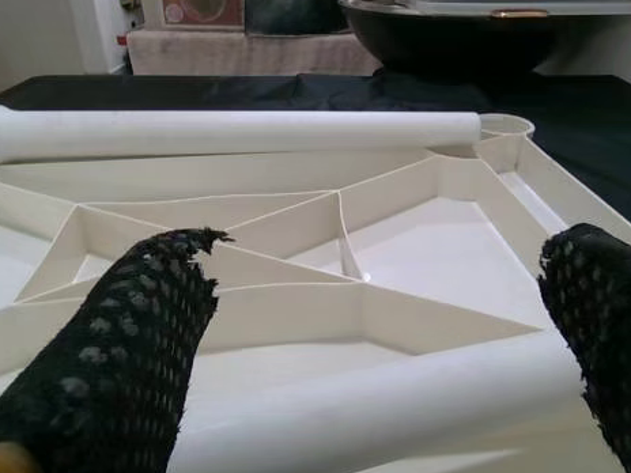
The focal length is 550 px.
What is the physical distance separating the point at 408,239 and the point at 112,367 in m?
0.306

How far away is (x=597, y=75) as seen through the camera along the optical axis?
69.0 cm

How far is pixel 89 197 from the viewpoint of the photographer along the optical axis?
1.305 ft

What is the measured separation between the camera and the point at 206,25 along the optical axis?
101.4 centimetres

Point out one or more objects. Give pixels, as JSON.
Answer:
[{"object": "leg", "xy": [356, 413]}]

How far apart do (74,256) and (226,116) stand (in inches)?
5.78

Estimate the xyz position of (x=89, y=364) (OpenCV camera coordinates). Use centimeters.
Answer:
(-2.6, 1.5, 6.3)

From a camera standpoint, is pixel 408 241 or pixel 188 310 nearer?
pixel 188 310

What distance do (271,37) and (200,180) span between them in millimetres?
670

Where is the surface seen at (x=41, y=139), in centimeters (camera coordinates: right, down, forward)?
(-19.4, -6.9, 39.1)

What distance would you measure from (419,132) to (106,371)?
1.182 feet

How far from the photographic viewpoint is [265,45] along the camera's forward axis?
3.281 feet

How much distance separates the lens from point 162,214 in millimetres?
352

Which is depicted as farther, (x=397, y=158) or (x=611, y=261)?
(x=397, y=158)

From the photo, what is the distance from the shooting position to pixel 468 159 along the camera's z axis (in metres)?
0.395

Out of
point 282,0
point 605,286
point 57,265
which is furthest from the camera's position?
point 282,0

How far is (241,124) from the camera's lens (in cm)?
39.6

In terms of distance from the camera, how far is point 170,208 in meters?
0.352
